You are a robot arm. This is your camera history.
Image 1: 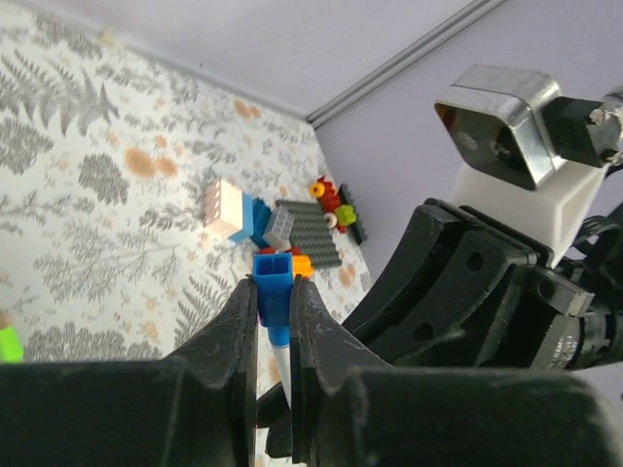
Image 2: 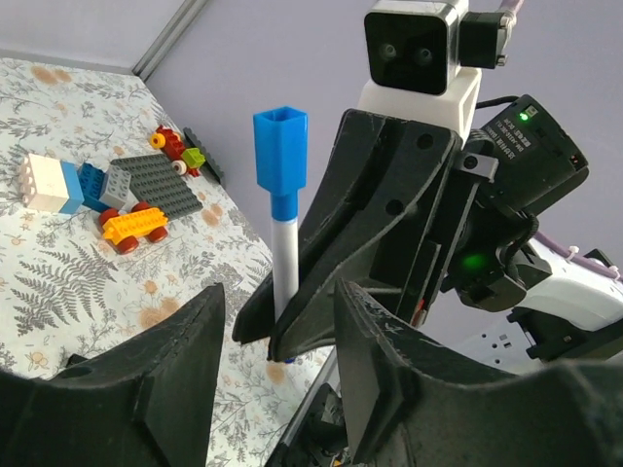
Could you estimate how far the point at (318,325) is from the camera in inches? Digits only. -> 6.5
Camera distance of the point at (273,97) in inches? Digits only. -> 33.8
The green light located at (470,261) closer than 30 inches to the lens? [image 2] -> Yep
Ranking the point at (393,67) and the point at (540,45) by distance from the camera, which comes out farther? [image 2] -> point at (540,45)
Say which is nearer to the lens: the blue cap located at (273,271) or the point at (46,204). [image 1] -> blue cap located at (273,271)
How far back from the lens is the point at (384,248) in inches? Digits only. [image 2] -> 7.9
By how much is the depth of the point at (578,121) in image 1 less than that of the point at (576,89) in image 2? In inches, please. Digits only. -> 22.4
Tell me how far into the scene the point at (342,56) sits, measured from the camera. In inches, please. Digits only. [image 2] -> 31.6
